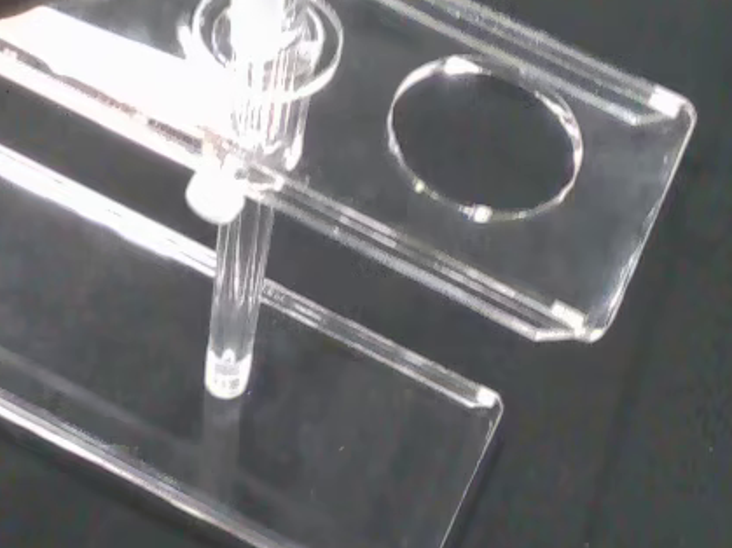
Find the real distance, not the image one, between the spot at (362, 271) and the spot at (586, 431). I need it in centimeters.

11.3

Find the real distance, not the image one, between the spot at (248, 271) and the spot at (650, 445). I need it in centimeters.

19.2

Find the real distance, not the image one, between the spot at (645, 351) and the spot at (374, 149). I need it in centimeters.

24.8

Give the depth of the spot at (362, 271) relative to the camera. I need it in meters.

0.451

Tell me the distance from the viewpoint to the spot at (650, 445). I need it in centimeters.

42.9

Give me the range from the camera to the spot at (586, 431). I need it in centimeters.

42.8

